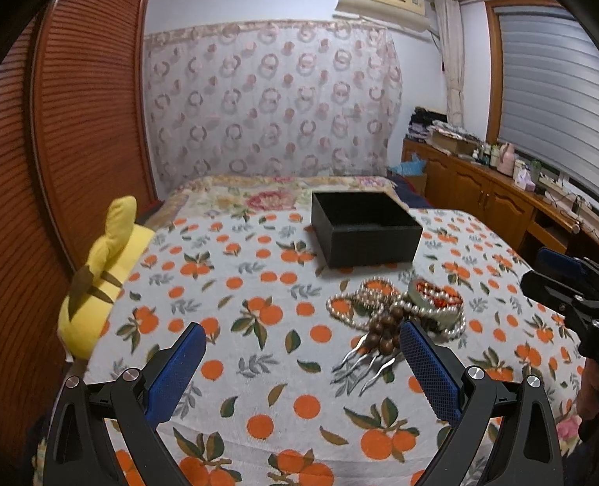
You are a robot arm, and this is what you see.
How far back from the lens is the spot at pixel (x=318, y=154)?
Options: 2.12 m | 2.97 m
2.12 m
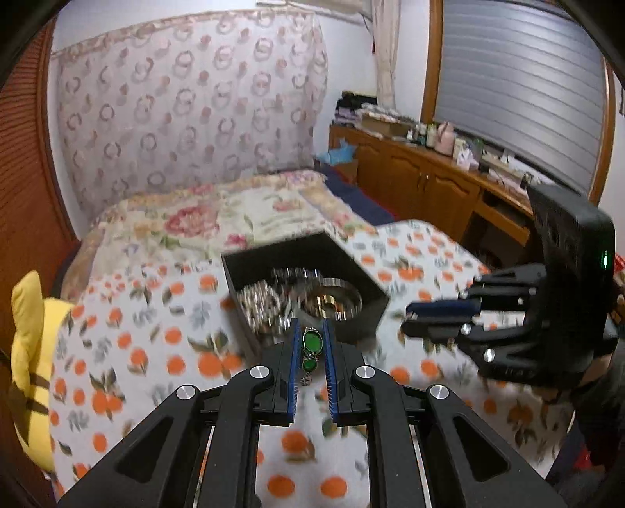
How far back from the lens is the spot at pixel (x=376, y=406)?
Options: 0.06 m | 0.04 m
0.06 m
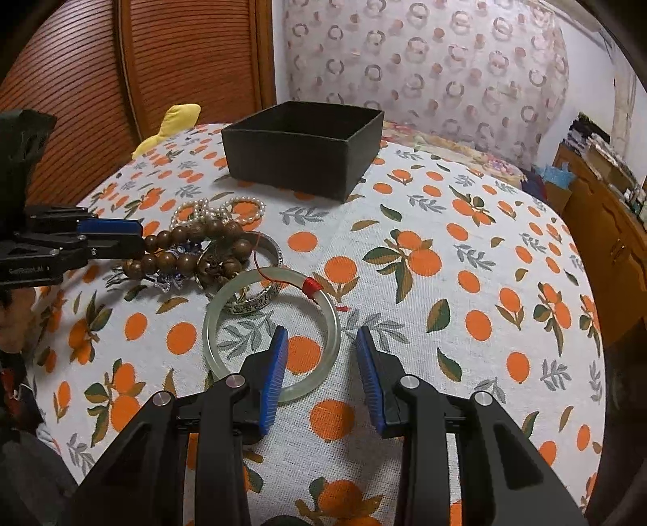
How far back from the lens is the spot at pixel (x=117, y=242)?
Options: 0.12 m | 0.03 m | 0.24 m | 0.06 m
0.12 m
